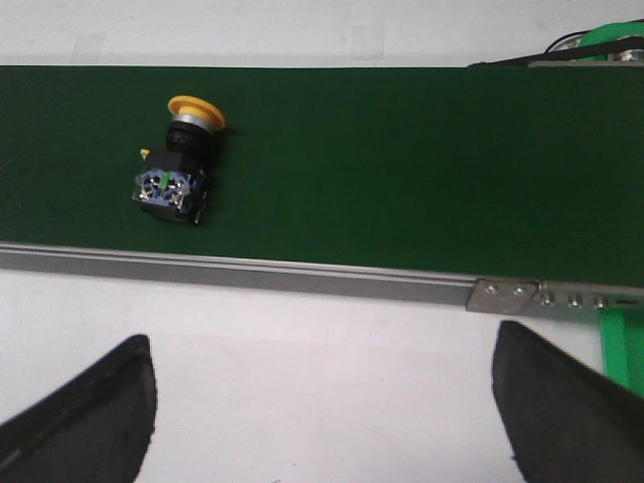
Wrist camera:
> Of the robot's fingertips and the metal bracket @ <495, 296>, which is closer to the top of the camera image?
The metal bracket @ <495, 296>.
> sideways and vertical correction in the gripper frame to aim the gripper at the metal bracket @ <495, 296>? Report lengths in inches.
Right 4.0 in, down 2.7 in.
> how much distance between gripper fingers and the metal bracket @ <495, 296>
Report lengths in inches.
8.0 in.
